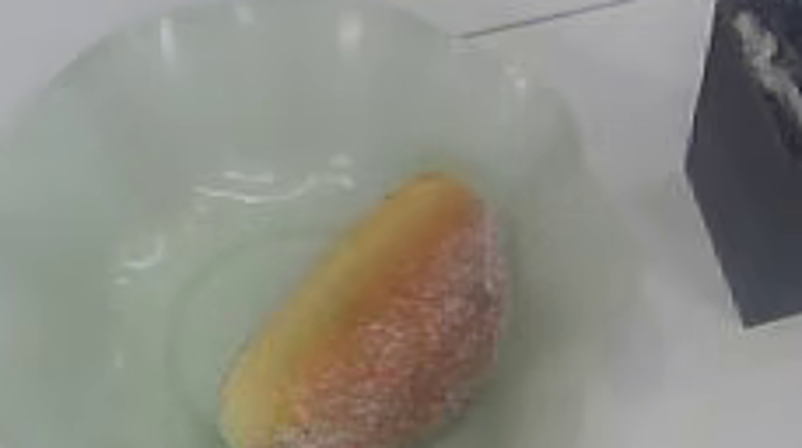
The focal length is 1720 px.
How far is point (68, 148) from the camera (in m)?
0.577
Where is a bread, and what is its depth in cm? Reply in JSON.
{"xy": [379, 348], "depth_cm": 53.5}
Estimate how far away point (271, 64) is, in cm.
60.3
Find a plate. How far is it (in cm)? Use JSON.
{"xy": [169, 183], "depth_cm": 60.5}
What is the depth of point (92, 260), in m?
0.588
